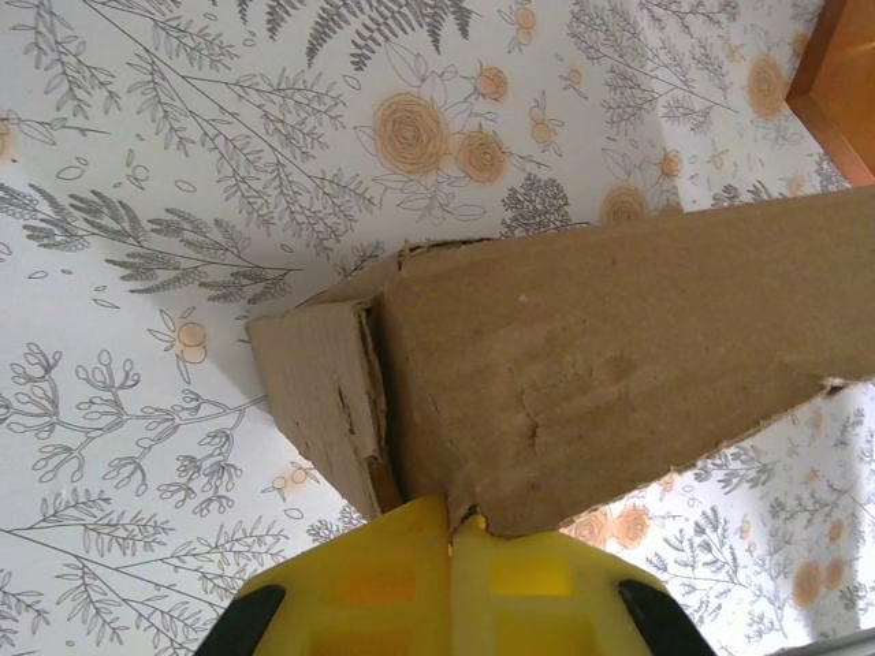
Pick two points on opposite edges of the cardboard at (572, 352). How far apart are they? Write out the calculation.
Actual span ~ 5.3 cm
Edge pixels: (557, 233), (593, 504)
Span in pixels = sqrt((593 - 557)**2 + (504 - 233)**2) = 273 px
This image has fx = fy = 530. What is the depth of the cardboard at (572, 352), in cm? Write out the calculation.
Distance from the camera = focal length * actual span / span in pixels = 530 * 5.3 / 273 = 10.3 cm
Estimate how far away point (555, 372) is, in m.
0.100
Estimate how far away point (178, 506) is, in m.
0.224
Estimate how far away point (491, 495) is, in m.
0.086
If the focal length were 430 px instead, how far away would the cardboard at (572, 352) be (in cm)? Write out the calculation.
Distance from the camera = focal length * actual span / span in pixels = 430 * 5.3 / 273 = 8.3 cm
